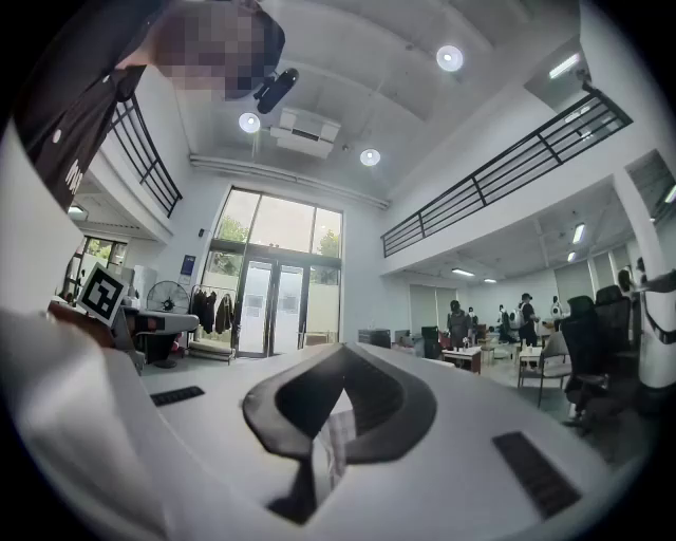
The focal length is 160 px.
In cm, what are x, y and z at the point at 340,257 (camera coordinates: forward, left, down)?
(448.1, 12.2, -30.7)

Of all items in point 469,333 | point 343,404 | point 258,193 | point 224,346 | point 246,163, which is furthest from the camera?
point 258,193

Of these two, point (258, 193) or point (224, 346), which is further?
point (258, 193)

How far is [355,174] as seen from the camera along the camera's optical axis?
5.01 m

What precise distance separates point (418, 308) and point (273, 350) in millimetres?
4481

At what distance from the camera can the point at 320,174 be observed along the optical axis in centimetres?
446.5

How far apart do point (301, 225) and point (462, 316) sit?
435.4 cm

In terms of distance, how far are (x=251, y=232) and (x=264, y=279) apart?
127.1cm

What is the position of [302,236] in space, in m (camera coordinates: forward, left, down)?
(4.258, 1.166, -0.882)

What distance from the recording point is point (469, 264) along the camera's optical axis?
369.0cm

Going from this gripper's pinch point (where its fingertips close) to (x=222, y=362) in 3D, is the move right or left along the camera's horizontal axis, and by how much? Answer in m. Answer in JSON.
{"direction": "left", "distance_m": 2.396}

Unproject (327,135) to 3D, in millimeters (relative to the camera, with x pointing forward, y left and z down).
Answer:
(3139, 406, -3148)

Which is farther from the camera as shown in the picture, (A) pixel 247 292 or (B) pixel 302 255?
(B) pixel 302 255

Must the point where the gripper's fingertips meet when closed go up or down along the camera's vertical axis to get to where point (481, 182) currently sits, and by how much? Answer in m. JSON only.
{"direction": "up", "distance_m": 1.605}

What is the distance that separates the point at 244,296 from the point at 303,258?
5.624 ft

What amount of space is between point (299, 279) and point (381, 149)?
4.41 meters

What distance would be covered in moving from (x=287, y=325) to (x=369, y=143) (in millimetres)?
5375

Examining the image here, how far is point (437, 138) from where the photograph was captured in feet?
9.57

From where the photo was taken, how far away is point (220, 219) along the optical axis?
11.198ft

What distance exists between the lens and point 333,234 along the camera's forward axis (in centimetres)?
467.1

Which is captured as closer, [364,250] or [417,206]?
[417,206]

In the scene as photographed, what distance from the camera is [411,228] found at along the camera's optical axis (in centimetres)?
384.7

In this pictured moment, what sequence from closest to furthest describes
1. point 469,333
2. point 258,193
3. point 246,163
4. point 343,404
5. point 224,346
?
1. point 343,404
2. point 469,333
3. point 224,346
4. point 246,163
5. point 258,193

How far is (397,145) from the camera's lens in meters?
3.83

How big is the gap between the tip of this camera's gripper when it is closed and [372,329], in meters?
3.66

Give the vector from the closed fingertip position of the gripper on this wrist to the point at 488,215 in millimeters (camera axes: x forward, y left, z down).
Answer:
(1850, -2288, -899)

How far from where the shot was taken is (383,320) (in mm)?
4270
